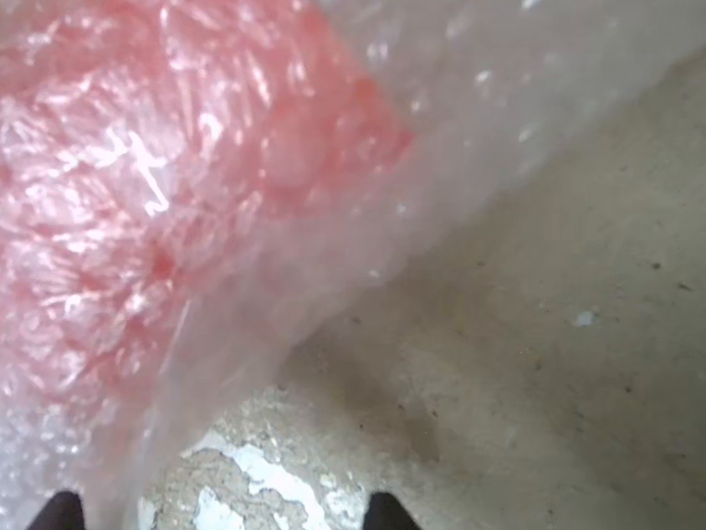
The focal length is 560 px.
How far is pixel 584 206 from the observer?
6.05 inches

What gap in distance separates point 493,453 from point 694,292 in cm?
5.7

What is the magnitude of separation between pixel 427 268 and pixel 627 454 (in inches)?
2.30

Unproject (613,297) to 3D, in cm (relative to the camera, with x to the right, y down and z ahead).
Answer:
(5.9, 0.6, 15.4)

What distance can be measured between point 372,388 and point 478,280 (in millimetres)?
38

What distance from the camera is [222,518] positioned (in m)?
0.162

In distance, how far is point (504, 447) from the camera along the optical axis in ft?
0.512

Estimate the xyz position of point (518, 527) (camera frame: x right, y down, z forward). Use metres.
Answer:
(0.037, 0.058, 0.156)

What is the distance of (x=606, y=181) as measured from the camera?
6.03 inches

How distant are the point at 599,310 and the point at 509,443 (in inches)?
1.45

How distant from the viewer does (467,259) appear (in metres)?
0.156

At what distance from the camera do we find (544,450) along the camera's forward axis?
15.6 cm

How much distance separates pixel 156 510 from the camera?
163 mm

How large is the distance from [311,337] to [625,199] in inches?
3.23

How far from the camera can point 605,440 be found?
0.155 m

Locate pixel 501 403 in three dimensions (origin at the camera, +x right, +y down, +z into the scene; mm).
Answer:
(34, 31, 156)

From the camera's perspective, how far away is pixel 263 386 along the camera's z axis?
0.524 ft

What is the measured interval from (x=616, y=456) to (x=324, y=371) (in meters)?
0.069
